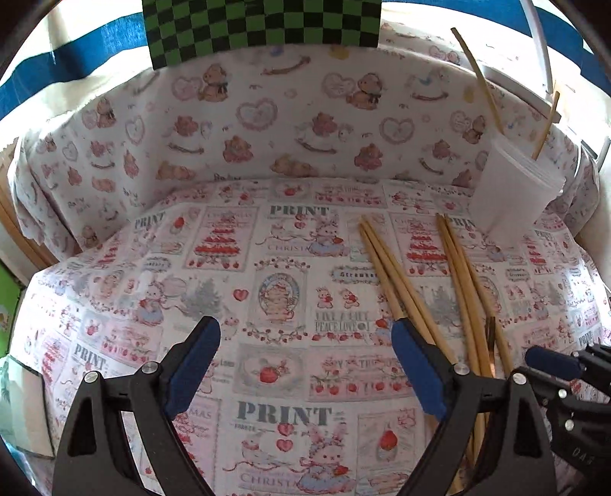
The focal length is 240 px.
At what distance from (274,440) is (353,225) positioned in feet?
0.56

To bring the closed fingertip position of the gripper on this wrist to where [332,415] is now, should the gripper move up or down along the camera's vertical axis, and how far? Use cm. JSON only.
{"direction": "down", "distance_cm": 5.5}

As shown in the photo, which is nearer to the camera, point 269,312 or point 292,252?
point 269,312

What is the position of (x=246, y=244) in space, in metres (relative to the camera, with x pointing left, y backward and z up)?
(0.046, -0.185, 0.008)

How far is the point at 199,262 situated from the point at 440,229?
8.55 inches

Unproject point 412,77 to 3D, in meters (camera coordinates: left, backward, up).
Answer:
(-0.094, -0.143, 0.154)

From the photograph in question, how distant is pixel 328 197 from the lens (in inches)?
8.63

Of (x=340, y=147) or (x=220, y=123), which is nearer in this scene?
(x=220, y=123)

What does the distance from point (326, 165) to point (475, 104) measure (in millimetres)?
177

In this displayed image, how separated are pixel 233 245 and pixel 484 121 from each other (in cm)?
28.3

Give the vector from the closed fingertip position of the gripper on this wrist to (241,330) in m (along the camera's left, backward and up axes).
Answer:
(0.040, -0.010, -0.013)

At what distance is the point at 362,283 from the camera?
16.2 centimetres

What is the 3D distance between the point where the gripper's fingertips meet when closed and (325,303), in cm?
2.7

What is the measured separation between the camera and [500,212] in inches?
6.51

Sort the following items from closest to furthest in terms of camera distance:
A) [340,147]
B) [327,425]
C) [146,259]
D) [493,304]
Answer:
[327,425]
[493,304]
[146,259]
[340,147]

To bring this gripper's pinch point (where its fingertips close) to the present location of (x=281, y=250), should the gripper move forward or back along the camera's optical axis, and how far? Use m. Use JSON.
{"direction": "forward", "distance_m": 0.050}

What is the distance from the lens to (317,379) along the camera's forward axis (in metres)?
0.12

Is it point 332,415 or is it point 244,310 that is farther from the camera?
point 244,310

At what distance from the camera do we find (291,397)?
0.12 metres

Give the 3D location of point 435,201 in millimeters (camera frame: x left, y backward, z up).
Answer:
(-143, -223, 58)

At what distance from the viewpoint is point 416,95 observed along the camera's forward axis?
158 mm

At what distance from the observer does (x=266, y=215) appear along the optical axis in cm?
20.5

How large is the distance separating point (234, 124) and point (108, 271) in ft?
0.65

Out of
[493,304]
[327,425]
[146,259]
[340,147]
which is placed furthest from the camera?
[340,147]

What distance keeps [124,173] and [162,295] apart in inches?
6.59

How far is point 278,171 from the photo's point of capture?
229mm

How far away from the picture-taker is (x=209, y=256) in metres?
0.18
